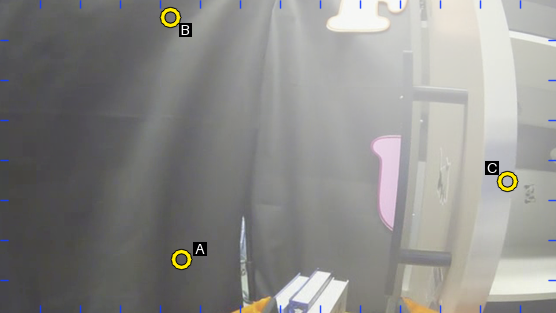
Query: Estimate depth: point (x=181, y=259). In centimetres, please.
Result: I'd say 51.7 centimetres.
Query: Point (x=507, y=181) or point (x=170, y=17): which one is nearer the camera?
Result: Point (x=507, y=181).
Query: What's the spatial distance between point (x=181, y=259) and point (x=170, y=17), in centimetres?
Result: approx 55.2 centimetres
